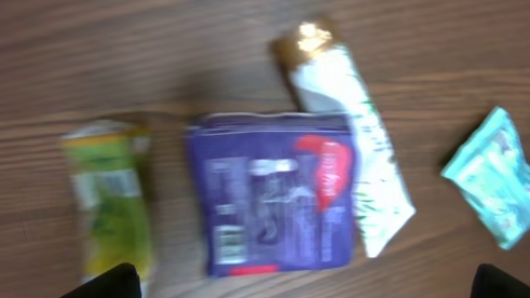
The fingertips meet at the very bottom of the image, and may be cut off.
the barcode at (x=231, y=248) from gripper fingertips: 18 cm.
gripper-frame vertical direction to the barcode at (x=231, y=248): Down.
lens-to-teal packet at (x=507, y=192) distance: 35 cm.
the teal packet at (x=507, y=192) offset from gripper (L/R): Right: 21 cm.
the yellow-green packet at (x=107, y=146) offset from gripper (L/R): Left: 12 cm.
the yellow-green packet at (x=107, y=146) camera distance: 23 cm.
